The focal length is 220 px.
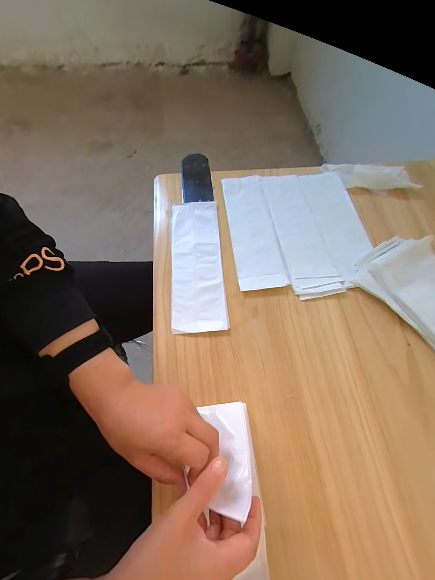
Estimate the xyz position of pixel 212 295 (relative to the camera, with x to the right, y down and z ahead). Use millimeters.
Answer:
(-8, 9, 362)

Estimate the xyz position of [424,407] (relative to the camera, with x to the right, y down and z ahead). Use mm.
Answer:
(289, 164, 310)

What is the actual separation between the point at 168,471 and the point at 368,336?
12.87 inches

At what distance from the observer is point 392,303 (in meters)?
0.352

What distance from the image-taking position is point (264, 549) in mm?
247

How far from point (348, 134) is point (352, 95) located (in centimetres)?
19.0

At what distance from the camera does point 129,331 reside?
42.9 centimetres

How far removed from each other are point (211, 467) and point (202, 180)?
1.595 feet

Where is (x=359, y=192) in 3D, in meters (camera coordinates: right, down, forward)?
(0.301, -0.205, 0.471)

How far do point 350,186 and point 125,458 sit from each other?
0.588m

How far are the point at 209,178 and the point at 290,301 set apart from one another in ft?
1.031

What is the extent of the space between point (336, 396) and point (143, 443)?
25.7 cm

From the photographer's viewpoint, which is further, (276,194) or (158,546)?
(276,194)

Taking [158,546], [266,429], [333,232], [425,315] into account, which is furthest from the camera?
[333,232]

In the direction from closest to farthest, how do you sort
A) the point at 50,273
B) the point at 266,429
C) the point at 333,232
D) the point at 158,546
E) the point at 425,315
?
the point at 158,546 → the point at 50,273 → the point at 266,429 → the point at 425,315 → the point at 333,232

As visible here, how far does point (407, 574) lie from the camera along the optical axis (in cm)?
24.7

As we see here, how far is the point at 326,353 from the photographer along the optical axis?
0.335 metres

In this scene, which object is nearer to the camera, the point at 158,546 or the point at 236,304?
the point at 158,546

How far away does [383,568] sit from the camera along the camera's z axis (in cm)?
24.9

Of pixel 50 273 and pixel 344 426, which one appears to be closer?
pixel 50 273

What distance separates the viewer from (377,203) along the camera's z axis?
1.537 feet

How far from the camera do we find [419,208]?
1.493 ft

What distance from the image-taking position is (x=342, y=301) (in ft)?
1.200
